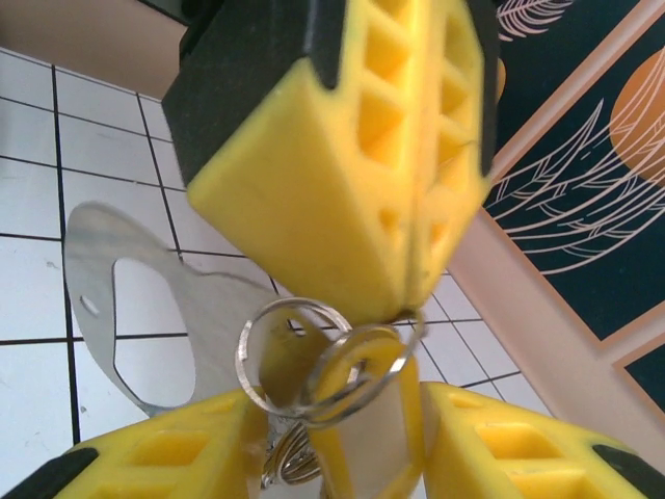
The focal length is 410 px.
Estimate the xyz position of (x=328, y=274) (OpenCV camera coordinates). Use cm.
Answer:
(-0.1, 0.3, 6.5)

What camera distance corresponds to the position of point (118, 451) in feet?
0.21

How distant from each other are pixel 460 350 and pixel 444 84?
0.56 metres

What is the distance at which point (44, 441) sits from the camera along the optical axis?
244 millimetres

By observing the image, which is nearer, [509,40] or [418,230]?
[418,230]

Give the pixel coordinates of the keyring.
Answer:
(328, 356)

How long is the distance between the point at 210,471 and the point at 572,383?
2.309 feet

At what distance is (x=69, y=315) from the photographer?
0.30m

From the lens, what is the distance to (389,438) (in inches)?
3.04

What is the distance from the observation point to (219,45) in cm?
7.2

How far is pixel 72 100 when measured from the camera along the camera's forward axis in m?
0.49

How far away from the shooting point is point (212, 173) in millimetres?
64

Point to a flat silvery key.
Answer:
(218, 296)

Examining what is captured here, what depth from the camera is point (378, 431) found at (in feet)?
0.25

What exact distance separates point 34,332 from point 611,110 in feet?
2.52

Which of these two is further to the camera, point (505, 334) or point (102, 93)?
point (505, 334)

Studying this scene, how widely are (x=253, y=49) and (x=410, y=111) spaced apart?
0.03 meters

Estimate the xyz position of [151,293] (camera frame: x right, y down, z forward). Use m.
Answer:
(-0.159, 0.035, 0.360)

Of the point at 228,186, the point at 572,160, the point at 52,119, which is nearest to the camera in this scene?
the point at 228,186
